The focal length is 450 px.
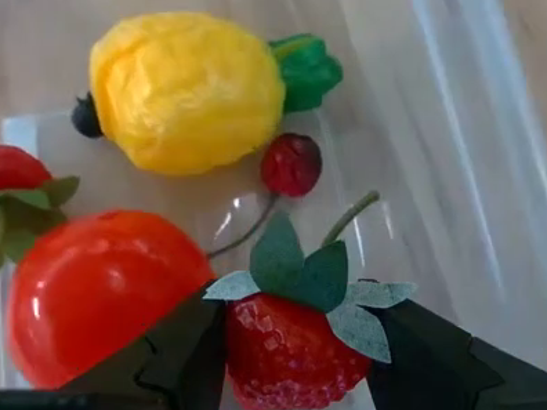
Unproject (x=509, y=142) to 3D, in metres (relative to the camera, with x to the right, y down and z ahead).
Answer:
(0.091, -0.024, 0.176)

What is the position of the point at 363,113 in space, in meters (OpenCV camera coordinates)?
(0.034, -0.035, 0.173)

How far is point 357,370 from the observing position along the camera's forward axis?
0.285 ft

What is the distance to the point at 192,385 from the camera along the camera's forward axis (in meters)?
0.066

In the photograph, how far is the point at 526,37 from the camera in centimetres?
19.1

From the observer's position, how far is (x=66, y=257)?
0.101 meters

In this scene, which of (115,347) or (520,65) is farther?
(520,65)

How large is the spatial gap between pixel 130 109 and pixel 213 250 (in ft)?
0.192

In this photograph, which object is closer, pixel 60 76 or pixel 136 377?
pixel 136 377

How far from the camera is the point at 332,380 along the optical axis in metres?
0.086

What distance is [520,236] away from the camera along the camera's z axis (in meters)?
0.166

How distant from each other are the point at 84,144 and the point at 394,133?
0.376 feet

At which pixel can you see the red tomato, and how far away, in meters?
(97, 311), 0.098 meters

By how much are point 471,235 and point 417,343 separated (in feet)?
0.339

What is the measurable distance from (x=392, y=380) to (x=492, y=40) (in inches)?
6.30

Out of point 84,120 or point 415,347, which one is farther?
point 84,120

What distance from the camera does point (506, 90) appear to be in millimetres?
182

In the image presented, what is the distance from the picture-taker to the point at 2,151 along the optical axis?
129mm
